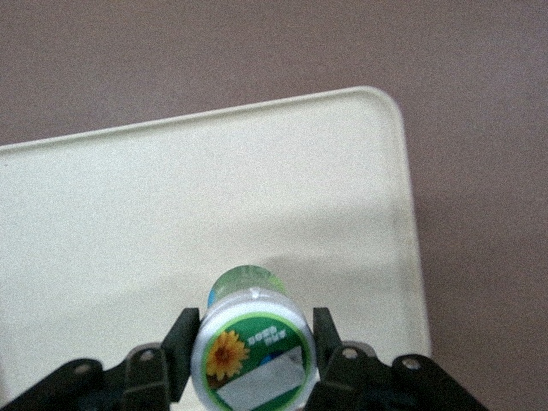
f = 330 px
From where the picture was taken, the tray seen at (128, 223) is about 286mm away.
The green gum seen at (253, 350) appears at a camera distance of 139mm.
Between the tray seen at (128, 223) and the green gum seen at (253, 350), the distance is 195mm.
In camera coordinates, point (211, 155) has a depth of 284mm.
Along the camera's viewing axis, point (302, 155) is 287mm out.
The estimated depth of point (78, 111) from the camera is 277mm.
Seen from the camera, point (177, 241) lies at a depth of 289mm.
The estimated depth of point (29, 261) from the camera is 286mm.
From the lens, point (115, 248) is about 288mm away.
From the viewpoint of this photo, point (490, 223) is 303mm away.
